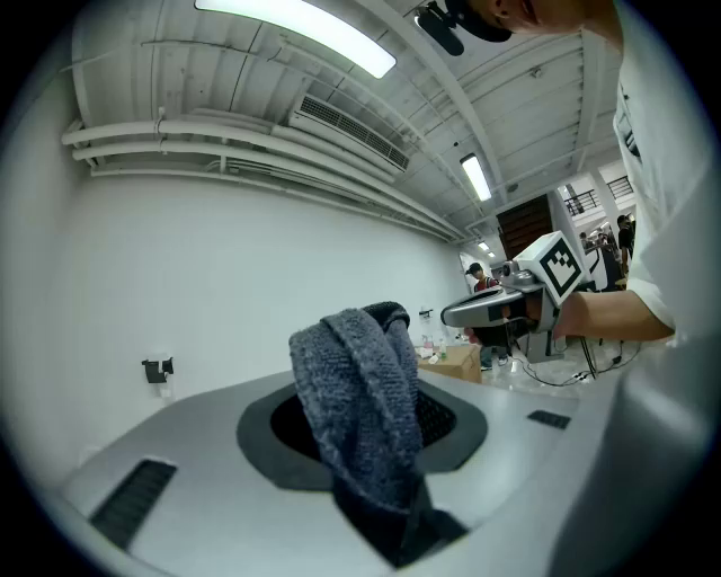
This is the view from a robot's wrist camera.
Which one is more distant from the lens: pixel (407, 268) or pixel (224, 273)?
pixel (407, 268)
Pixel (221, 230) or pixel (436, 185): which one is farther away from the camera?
pixel (436, 185)
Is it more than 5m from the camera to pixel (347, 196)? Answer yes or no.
no
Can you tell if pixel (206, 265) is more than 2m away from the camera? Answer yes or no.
no
